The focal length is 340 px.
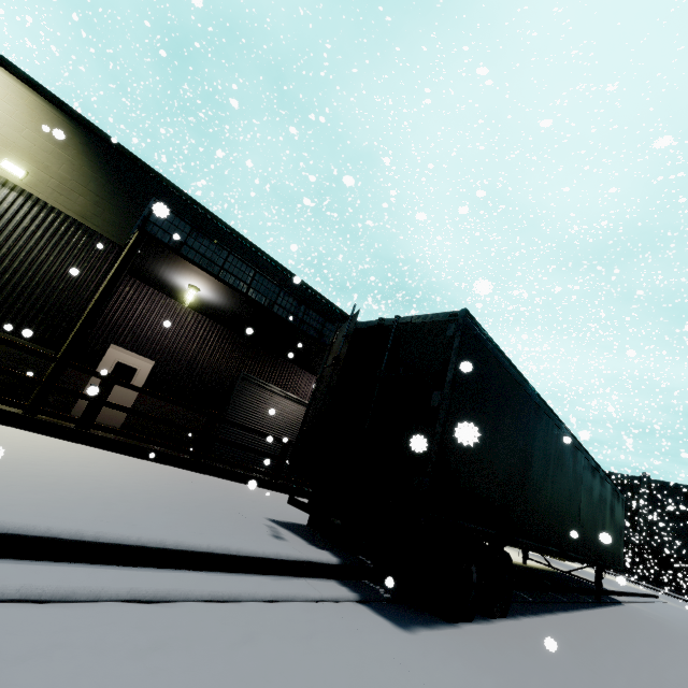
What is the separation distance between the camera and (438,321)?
5.13 meters

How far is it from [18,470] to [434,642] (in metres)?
4.81

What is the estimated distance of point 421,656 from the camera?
3.11m

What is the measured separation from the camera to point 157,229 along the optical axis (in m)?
11.1

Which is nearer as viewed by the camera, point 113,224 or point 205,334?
point 113,224

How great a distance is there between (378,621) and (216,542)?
6.14 ft

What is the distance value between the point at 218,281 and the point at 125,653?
934cm

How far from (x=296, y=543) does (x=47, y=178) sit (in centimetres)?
1117

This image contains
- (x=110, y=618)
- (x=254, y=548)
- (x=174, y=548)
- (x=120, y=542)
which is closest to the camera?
(x=110, y=618)

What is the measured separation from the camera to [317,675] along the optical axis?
2.31 m

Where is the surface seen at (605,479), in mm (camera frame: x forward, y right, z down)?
(11531, 8775, 4558)

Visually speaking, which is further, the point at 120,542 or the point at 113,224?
the point at 113,224

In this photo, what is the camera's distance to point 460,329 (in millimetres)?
4762

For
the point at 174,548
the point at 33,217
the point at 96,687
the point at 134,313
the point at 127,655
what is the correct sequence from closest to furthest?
the point at 96,687 < the point at 127,655 < the point at 174,548 < the point at 33,217 < the point at 134,313

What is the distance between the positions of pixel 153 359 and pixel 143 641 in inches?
469

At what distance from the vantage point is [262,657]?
233 centimetres

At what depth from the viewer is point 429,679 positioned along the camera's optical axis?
277 cm

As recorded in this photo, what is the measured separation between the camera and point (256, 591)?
314cm

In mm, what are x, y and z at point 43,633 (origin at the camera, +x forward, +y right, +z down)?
(1896, -1656, 1596)

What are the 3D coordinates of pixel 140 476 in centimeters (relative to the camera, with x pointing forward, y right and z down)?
(560, -331, 216)

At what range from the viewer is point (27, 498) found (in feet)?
9.88

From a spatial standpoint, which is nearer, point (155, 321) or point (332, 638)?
point (332, 638)

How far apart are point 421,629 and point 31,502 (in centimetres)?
403
